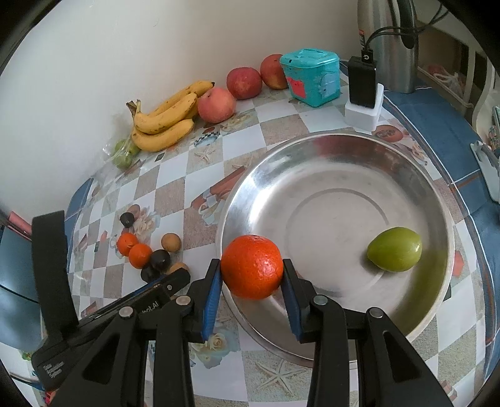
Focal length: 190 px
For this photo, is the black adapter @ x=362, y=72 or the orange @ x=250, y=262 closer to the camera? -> Pretty sure it's the orange.
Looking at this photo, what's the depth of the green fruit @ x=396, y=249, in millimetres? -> It's about 120 mm away.
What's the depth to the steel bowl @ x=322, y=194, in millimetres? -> 201 mm or so.
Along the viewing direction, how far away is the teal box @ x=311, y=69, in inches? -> Somewhere near 8.1 in.
